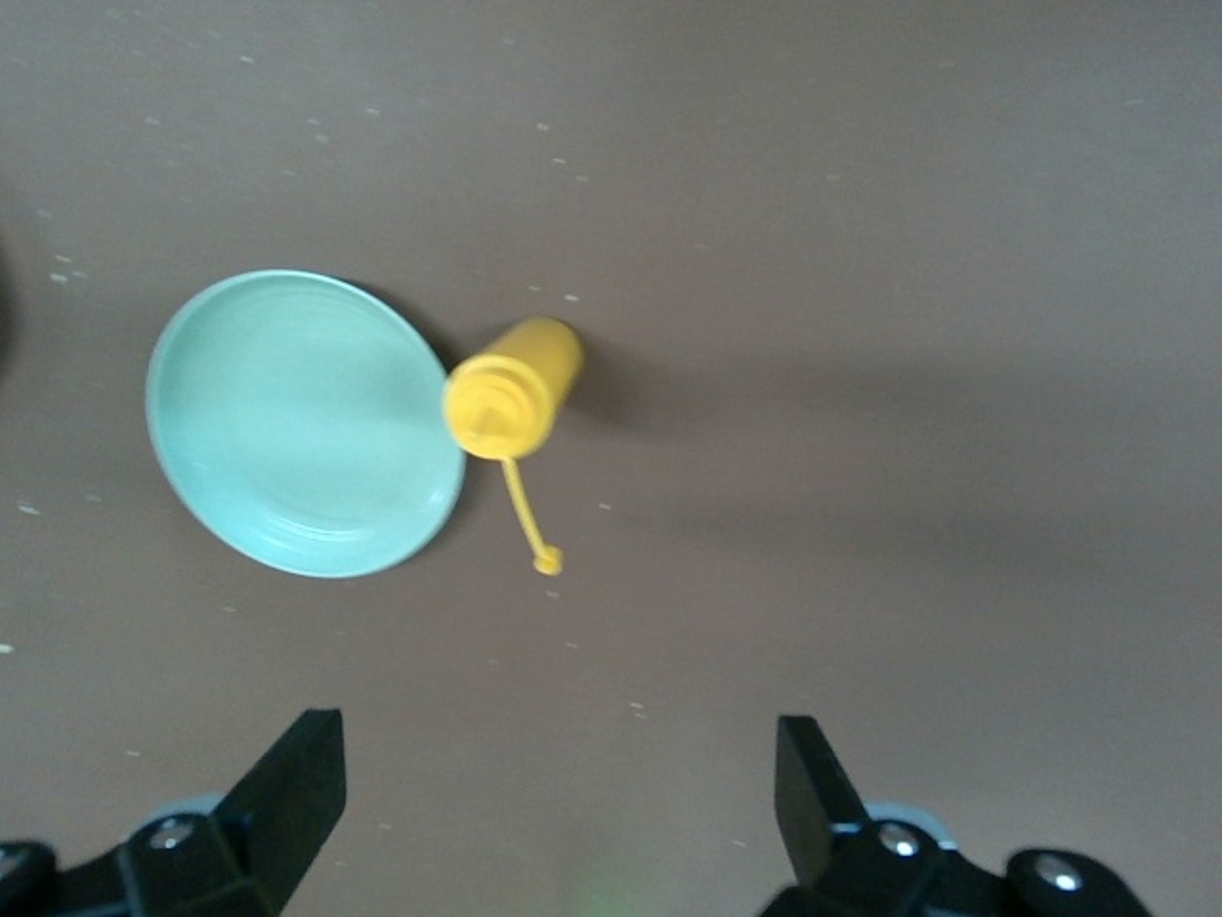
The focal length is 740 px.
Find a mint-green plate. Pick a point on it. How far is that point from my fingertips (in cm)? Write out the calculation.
Where the fingertips would meet: at (567, 731), depth ≈ 16.4 cm
Mint-green plate: at (298, 430), depth ≈ 47.7 cm
Forward = object depth - fingertip depth = 47.7 - 16.4 = 31.3 cm
Right of the fingertips ≈ -19.5 cm
Down from the fingertips ≈ -8.0 cm
Total distance = sqrt(forward^2 + right^2 + down^2) = sqrt(31.3^2 + (-19.5)^2 + (-8.0)^2) = 37.7 cm
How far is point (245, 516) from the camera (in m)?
0.49
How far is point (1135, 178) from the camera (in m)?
0.40
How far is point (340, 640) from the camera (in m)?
0.54
